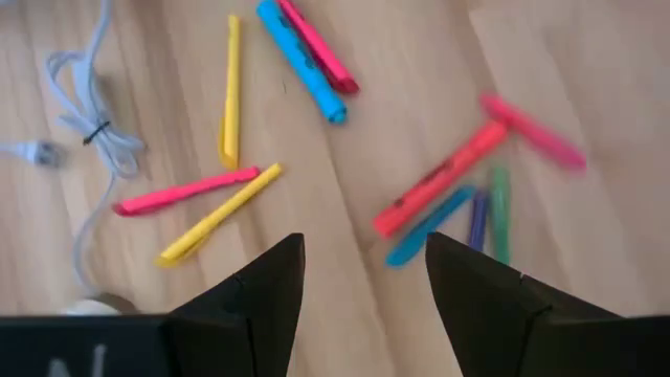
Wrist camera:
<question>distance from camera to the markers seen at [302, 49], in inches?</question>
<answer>around 11 in</answer>
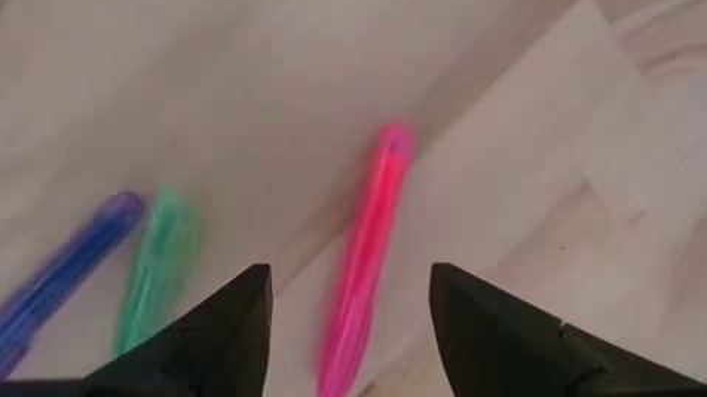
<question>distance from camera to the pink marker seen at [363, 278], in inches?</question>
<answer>around 6 in</answer>
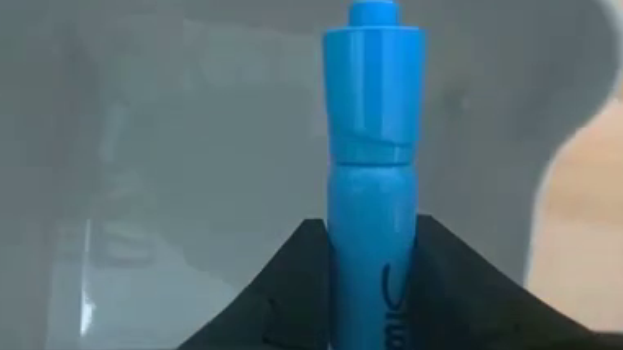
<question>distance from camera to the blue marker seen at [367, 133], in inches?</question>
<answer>around 3 in</answer>
